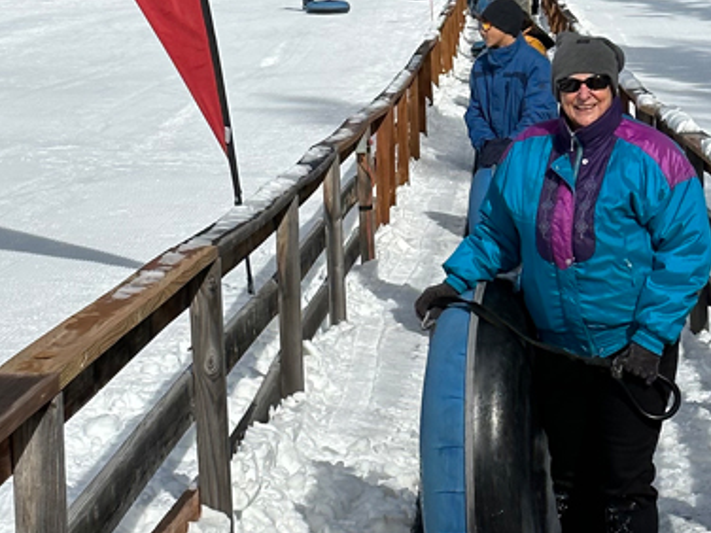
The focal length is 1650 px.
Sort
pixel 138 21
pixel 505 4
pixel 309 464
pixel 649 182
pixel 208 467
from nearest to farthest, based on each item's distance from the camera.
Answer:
pixel 649 182 → pixel 208 467 → pixel 309 464 → pixel 505 4 → pixel 138 21

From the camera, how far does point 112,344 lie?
414 centimetres

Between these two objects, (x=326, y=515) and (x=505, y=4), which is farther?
(x=505, y=4)

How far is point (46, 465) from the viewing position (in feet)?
11.6

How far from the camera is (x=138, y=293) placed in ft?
14.2

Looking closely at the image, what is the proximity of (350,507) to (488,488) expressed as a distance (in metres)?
1.46

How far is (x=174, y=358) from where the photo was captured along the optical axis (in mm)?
7951

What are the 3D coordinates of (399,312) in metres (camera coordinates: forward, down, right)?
(9.17, 0.26, 0.25)

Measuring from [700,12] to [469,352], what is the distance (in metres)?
33.4

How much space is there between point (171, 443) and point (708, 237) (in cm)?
175

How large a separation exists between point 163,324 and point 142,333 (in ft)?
0.74

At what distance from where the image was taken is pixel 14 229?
11770 millimetres

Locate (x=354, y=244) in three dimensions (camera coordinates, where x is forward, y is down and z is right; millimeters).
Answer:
(10183, -135, -6)

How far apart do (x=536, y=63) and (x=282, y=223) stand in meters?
2.49

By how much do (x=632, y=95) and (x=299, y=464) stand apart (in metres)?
5.49

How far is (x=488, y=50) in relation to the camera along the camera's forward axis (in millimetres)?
8746

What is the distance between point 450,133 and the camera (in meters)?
17.8

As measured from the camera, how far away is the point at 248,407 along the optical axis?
637cm

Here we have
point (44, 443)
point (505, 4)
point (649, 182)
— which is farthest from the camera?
point (505, 4)

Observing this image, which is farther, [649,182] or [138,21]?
[138,21]

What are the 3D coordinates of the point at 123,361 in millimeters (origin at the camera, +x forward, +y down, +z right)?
(4430, 257, -623)

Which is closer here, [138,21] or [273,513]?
[273,513]

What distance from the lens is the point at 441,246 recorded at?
11104mm
